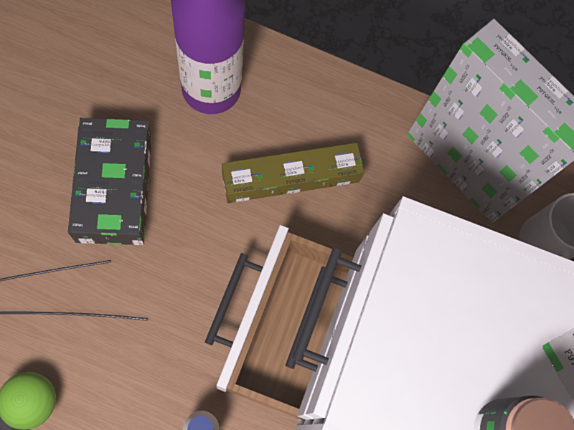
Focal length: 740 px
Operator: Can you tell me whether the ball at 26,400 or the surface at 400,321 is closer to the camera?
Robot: the surface at 400,321
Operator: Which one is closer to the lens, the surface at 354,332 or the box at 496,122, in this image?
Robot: the surface at 354,332
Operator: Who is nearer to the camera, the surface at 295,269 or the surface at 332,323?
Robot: the surface at 332,323
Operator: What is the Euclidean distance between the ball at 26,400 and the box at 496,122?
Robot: roughly 25.8 inches
